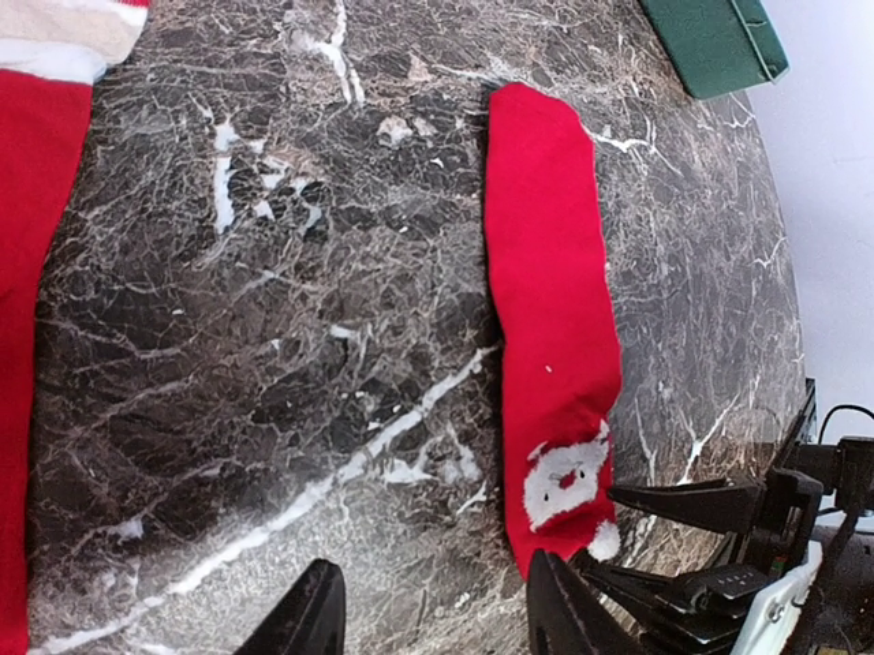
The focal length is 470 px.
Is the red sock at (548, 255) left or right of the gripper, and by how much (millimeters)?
It's 53 mm to the right.
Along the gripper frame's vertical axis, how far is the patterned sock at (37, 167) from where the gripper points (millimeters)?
The gripper should go 87 mm up.
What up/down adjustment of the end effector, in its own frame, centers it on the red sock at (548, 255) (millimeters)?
The up/down offset of the red sock at (548, 255) from the tool axis, in the gripper's frame, is 32 mm up.
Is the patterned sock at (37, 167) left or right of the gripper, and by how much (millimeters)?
It's 112 mm to the left.
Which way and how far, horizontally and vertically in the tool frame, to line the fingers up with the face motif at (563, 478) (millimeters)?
The gripper should go 60 mm to the right and 59 mm down.
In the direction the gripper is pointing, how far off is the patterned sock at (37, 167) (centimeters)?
The patterned sock at (37, 167): 4.4 cm.
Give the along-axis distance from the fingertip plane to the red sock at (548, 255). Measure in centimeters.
About 13.7 cm.
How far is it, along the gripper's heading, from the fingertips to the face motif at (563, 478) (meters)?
Approximately 0.094 m.
